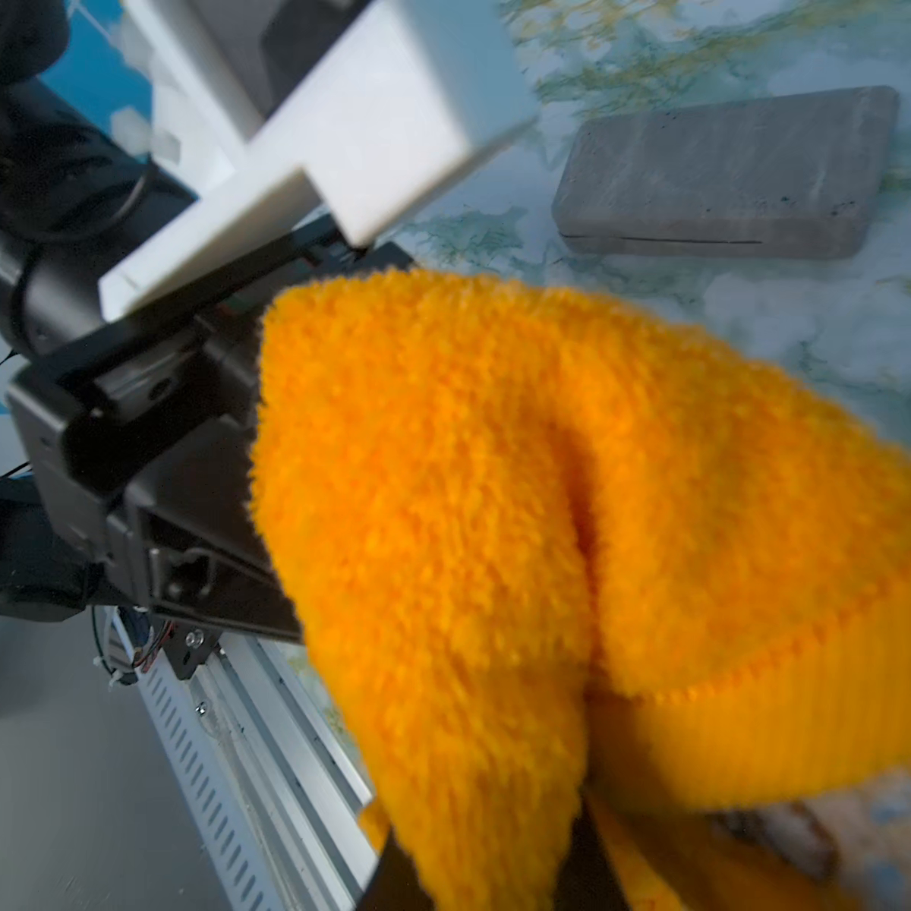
- In a left-right mirrored copy of this photo, which side shows the grey block near (x=745, y=178), left or right?
- left
- From which side should air be blown at the grey block near (x=745, y=178) to move it toward the photo's middle, right or left?
- right
